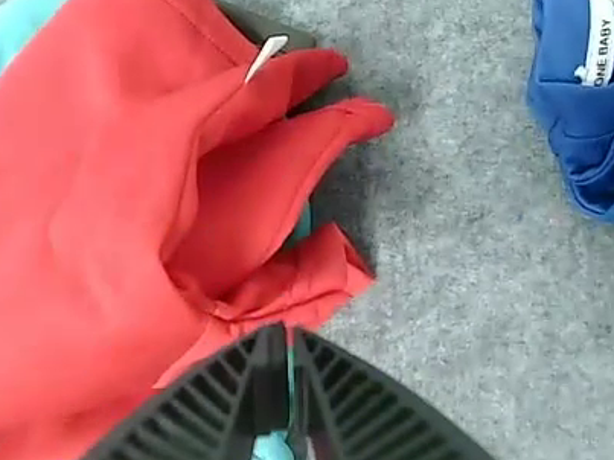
Query: 0.4 metres: is the red shirt located at [58, 209] farther than that from the camera?
A) No
B) Yes
Result: A)
Query: How far away from the viewer does pixel [163, 108] sit?
A) 0.099 metres
B) 0.070 metres
C) 0.140 metres
D) 0.198 metres
Result: D)
Query: which of pixel [143, 314] and pixel [439, 115] does the camera see from farther away
A) pixel [143, 314]
B) pixel [439, 115]
Result: B)
Query: Which is the closer of the two, pixel [506, 352] or pixel [131, 338]?
A) pixel [131, 338]
B) pixel [506, 352]
Result: A)
